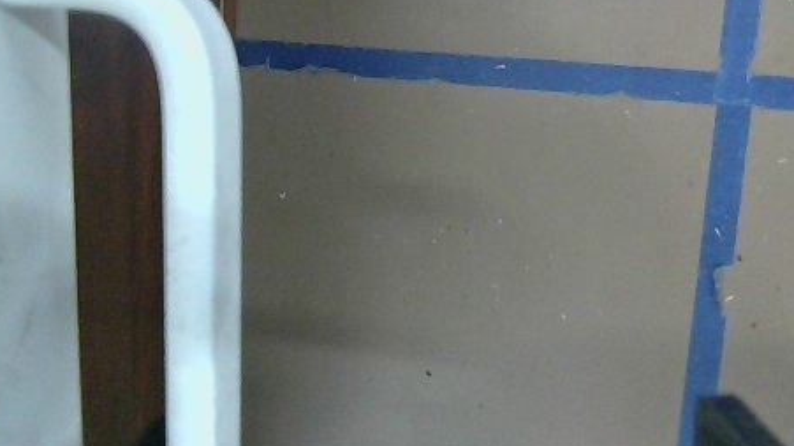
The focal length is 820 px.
lateral/vertical alignment correction for the white bar handle at (191, 224)
Answer in cm. Format: JSON Count right and down as positive.
Answer:
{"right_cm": -3.8, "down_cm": -4.7}
